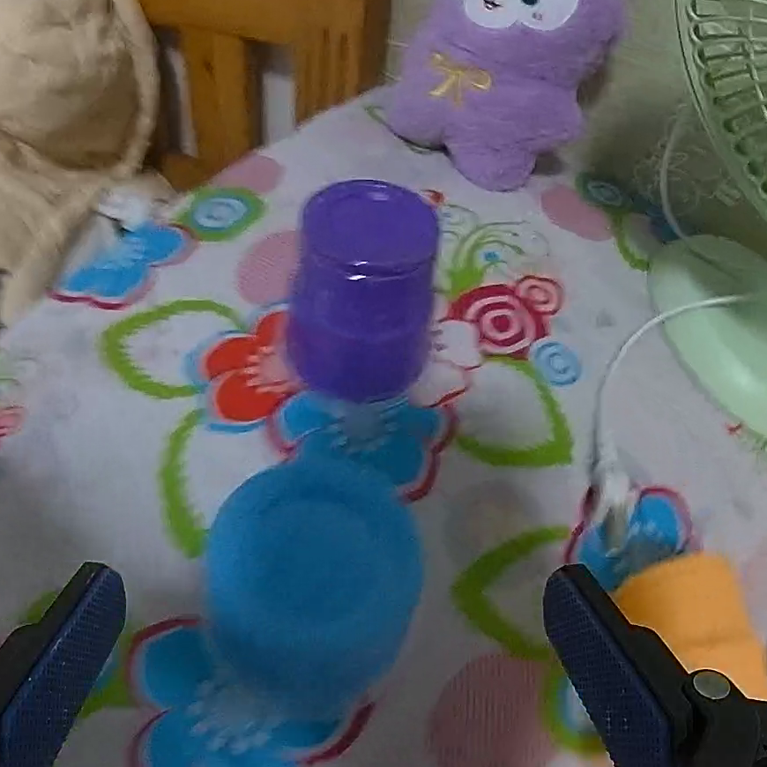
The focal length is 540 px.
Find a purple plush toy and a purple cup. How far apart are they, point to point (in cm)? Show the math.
Purple plush toy: at (531, 12), depth ≈ 24.4 cm
Purple cup: at (369, 239), depth ≈ 18.5 cm
Offset in the image plane ≈ 21.1 cm
Depth offset = 24.4 - 18.5 = 5.9 cm
Total distance = √(offset in the image plane² + depth offset²) = √(21.1² + 5.9²) = 21.9 cm
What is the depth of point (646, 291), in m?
0.30
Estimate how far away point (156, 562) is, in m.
0.20
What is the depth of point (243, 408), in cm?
23.7
